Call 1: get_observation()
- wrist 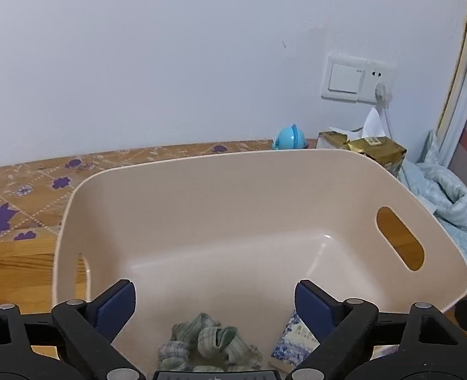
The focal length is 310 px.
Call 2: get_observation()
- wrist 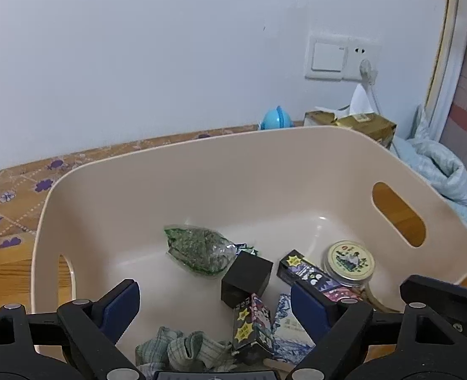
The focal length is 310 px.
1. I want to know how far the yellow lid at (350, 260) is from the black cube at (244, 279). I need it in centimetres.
They're about 11.1 centimeters apart.
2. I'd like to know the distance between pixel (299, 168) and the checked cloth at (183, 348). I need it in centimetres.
I get 20.7 centimeters.
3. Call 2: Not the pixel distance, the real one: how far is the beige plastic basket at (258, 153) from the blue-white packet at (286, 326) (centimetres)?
Roughly 15.6 centimeters in a straight line.
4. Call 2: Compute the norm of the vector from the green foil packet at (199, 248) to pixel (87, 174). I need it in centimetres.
Best guess: 12.1 centimeters.
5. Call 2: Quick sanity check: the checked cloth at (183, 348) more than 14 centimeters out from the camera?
Yep.
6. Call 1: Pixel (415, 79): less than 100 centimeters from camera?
Yep.
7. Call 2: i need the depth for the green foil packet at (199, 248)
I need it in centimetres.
Its depth is about 28.5 centimeters.
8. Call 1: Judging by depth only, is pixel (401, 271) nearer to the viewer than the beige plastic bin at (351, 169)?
Yep.
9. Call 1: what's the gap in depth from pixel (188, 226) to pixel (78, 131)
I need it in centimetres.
Pixel (78, 131) is farther by 15.6 centimeters.
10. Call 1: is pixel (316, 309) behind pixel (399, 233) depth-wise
Nope.
